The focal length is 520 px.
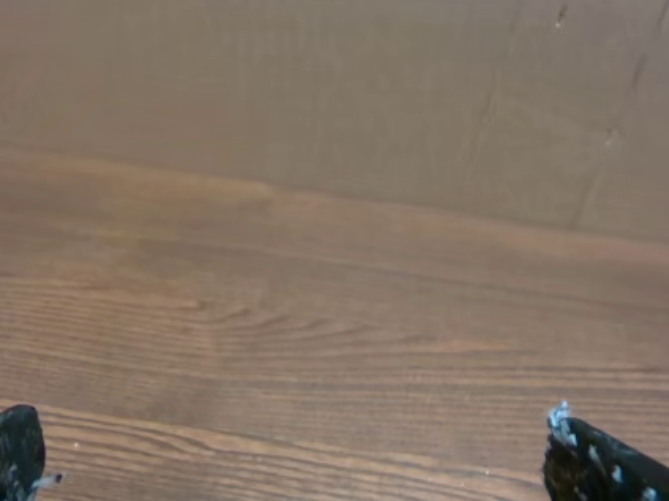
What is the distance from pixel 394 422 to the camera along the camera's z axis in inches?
12.77

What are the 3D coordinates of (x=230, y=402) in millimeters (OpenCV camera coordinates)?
(-66, 95, 317)

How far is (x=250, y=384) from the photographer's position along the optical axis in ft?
1.088

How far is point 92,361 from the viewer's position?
0.326 meters

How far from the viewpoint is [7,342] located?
32.7cm

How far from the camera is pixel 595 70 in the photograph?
22.16 inches

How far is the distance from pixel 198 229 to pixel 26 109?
28.8 cm

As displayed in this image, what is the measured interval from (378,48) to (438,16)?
2.66 inches

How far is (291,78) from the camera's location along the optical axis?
569mm

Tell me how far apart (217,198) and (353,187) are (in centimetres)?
16.5

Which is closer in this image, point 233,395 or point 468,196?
point 233,395

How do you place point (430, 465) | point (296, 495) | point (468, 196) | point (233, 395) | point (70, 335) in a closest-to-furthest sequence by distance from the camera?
1. point (296, 495)
2. point (430, 465)
3. point (233, 395)
4. point (70, 335)
5. point (468, 196)

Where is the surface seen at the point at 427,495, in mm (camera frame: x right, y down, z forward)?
(51, 135, 283)

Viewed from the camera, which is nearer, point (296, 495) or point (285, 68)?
point (296, 495)

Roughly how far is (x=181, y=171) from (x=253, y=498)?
1.453 ft

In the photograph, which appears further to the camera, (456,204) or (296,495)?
(456,204)

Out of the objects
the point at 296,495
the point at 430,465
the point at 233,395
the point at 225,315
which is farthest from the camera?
the point at 225,315

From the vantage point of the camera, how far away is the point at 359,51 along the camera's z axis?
556mm

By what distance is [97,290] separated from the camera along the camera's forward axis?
39.2cm

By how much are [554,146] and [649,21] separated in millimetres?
147

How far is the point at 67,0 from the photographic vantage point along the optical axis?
0.533m

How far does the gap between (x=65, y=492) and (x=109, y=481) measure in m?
0.021

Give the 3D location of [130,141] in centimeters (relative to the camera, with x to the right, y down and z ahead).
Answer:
(-24.5, -13.1, 60.4)
